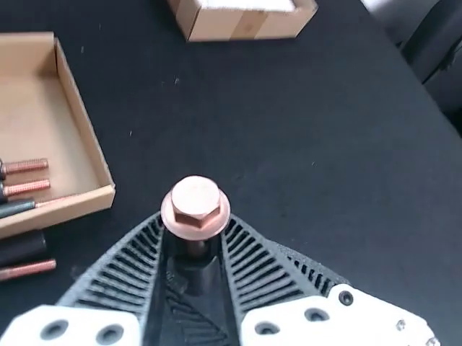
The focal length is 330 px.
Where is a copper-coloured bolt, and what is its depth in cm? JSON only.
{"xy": [24, 166], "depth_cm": 26.1}
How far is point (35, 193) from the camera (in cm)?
25.6
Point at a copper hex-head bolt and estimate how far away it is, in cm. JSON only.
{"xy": [195, 208], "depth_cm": 10.4}
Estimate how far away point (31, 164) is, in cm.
26.4
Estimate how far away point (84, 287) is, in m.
0.083
